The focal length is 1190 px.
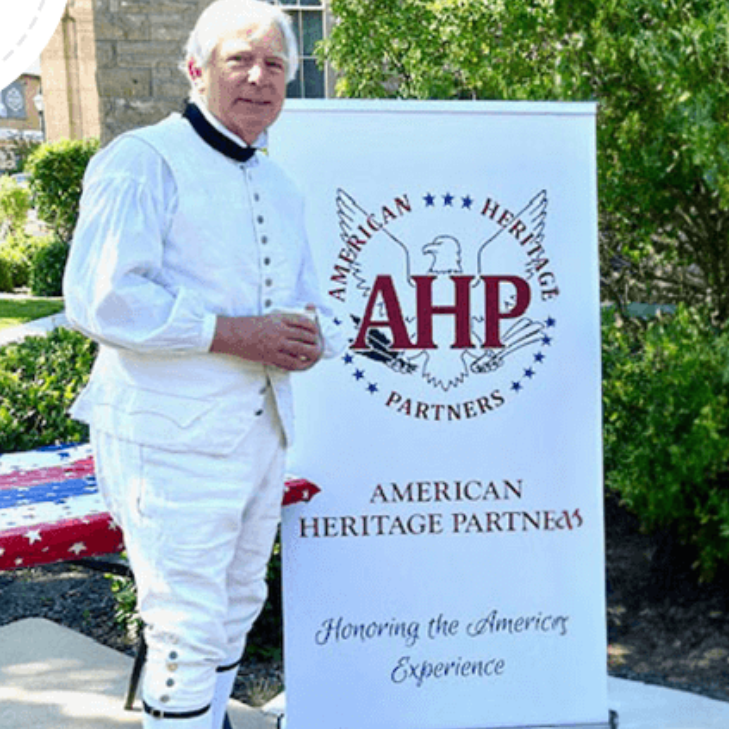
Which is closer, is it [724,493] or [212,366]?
[212,366]

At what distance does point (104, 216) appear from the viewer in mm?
2261

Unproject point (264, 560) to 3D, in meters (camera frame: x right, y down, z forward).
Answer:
(-0.22, 0.43, 2.60)

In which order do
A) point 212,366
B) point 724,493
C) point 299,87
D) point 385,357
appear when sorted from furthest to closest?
1. point 299,87
2. point 724,493
3. point 385,357
4. point 212,366

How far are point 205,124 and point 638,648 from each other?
2.36 metres

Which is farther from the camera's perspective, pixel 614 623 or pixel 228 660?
pixel 614 623

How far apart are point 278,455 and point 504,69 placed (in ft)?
8.54

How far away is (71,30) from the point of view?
1197cm

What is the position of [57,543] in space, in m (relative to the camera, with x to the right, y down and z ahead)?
(-0.73, 0.43, 2.81)

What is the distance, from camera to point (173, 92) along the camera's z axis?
9.43 meters

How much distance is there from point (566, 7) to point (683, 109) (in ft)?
2.39

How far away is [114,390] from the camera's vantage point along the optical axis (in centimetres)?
237

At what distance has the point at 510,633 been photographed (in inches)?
124

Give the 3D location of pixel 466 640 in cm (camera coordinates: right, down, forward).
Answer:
(27, 72, 314)

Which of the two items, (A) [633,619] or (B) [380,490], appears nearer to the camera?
(B) [380,490]

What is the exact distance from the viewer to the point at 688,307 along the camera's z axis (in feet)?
14.5

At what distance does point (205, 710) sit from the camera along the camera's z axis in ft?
7.90

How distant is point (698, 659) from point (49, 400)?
264cm

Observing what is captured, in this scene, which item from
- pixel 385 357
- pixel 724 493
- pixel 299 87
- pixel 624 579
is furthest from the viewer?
pixel 299 87

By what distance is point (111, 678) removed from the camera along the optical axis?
11.7 ft

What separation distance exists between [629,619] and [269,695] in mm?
1317

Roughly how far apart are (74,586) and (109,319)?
2418 millimetres

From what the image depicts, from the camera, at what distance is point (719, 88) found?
3.83 m
